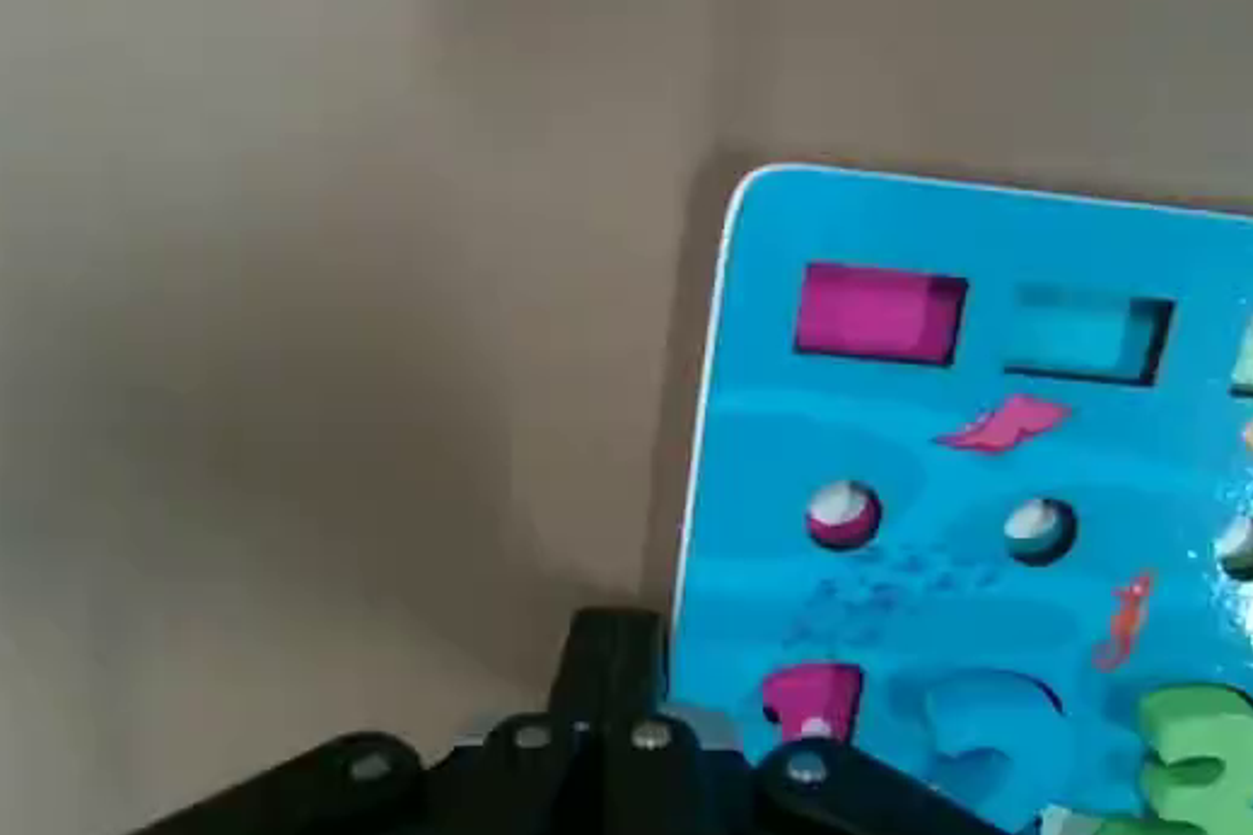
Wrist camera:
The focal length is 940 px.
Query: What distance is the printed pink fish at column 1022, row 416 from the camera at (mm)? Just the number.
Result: 142
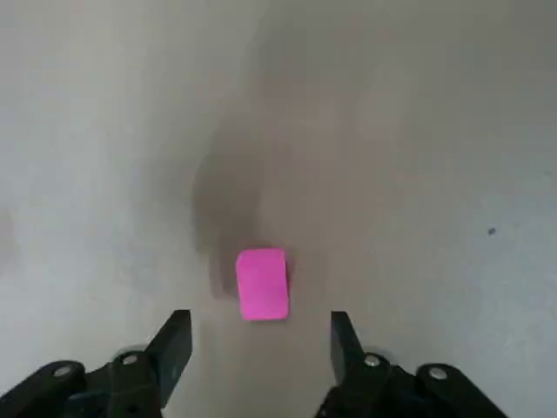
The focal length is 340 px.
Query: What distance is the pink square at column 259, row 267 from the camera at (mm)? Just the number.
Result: 161
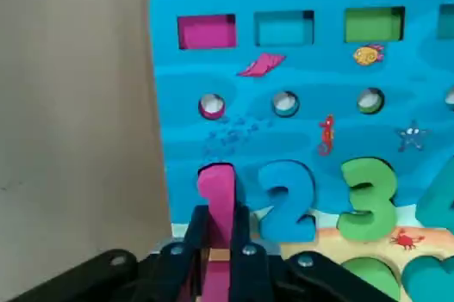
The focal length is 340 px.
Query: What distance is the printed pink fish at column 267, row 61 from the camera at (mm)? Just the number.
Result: 148
